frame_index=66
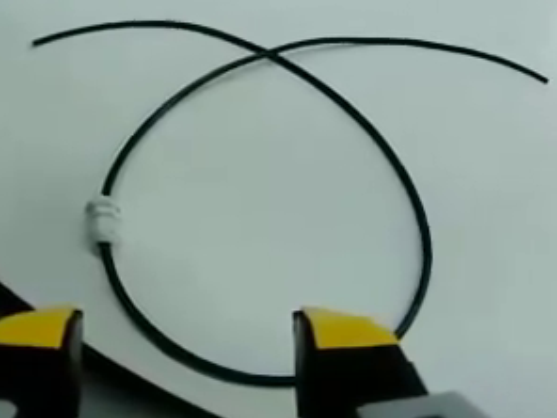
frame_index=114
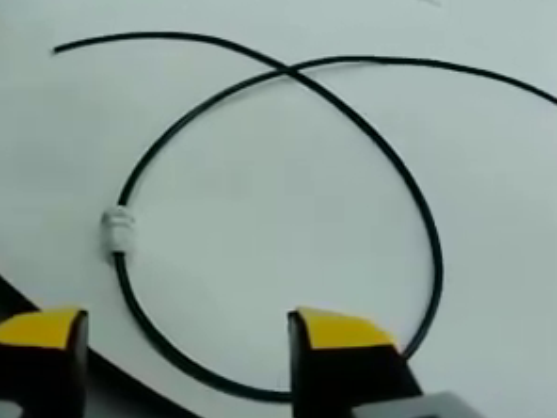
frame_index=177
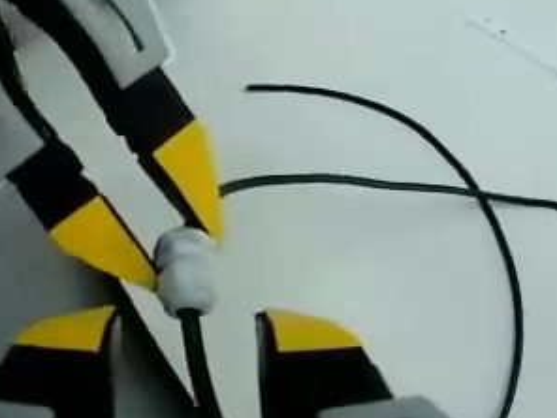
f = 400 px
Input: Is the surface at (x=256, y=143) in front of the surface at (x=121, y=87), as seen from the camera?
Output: Nope.
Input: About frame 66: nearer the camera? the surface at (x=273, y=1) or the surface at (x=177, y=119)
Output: surface at (x=177, y=119)
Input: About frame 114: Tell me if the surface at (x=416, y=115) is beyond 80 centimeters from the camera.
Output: Nope.
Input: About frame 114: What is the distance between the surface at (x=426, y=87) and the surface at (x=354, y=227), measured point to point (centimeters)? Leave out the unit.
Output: 19
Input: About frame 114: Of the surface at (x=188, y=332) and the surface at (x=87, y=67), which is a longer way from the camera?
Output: surface at (x=87, y=67)
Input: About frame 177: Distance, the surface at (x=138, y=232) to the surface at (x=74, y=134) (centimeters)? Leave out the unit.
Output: 16
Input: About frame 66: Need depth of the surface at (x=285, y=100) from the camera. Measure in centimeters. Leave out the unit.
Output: 33
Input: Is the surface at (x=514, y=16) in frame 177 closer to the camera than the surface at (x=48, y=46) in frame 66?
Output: Nope.
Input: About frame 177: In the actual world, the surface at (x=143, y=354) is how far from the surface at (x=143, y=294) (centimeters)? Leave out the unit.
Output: 5
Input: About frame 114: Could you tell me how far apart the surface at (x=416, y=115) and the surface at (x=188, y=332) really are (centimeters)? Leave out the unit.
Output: 27
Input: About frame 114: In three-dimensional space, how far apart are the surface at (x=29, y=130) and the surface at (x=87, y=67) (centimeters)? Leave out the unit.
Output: 10
